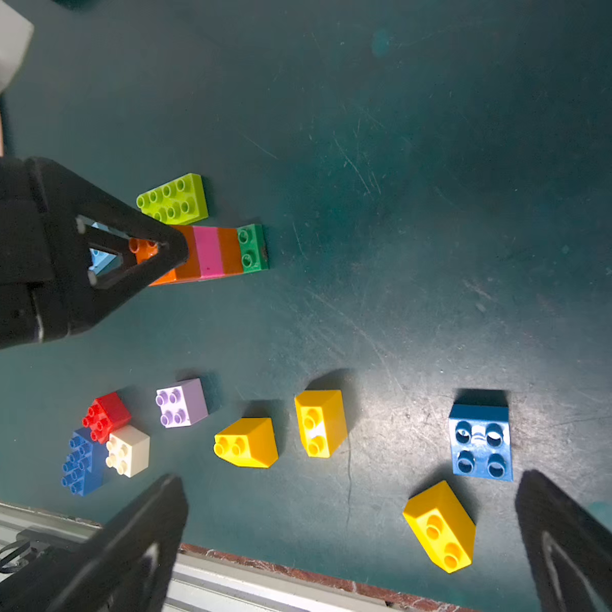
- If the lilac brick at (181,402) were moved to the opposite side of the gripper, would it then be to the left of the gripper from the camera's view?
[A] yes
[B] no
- [B]
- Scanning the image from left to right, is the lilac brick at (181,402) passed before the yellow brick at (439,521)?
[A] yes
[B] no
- [A]
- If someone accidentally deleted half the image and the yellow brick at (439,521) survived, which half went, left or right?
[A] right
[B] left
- [B]
